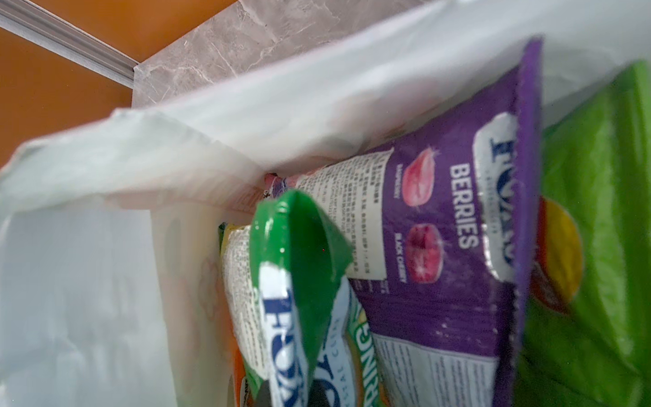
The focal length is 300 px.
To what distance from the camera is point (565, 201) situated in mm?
88

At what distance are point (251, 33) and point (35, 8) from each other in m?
0.394

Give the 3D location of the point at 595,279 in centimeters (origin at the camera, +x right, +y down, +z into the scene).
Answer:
(6.5, 1.8, 8.1)

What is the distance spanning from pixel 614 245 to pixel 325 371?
0.077m

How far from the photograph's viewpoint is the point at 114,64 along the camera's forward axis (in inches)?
23.74

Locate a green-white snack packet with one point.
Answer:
(290, 287)

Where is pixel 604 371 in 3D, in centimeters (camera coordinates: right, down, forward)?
(7.0, 4.0, 8.3)

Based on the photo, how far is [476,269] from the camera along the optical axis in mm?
88

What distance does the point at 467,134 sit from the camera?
90 millimetres

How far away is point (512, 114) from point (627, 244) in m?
0.038

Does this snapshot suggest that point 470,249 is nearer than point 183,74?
Yes

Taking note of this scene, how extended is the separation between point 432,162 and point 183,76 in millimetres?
546

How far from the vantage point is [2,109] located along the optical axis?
0.449 m

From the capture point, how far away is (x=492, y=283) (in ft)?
0.280

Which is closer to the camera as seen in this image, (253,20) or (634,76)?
(634,76)

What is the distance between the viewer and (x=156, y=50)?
0.599 m

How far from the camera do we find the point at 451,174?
0.091m

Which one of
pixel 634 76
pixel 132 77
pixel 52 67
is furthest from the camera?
pixel 132 77

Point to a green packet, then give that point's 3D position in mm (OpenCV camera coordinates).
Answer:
(600, 287), at (65, 19, 81)
